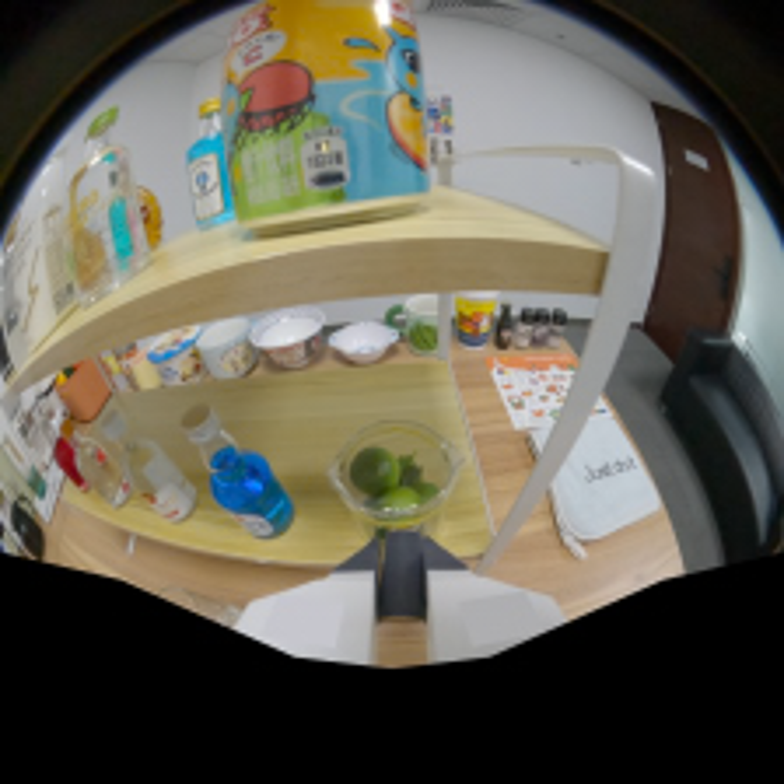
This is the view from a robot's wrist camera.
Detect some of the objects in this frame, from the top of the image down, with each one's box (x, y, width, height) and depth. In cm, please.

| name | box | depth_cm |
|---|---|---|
| small spice bottle | [494, 304, 20, 46] | 56.1 |
| small spice bottle | [514, 308, 22, 42] | 55.8 |
| small spice bottle | [532, 308, 18, 38] | 55.4 |
| white bowl | [248, 308, 78, 60] | 55.6 |
| small spice bottle | [550, 308, 17, 38] | 55.3 |
| white bowl | [329, 322, 70, 42] | 58.9 |
| clear glass bottle | [182, 406, 112, 133] | 14.3 |
| clear glass bottle | [102, 410, 94, 112] | 15.0 |

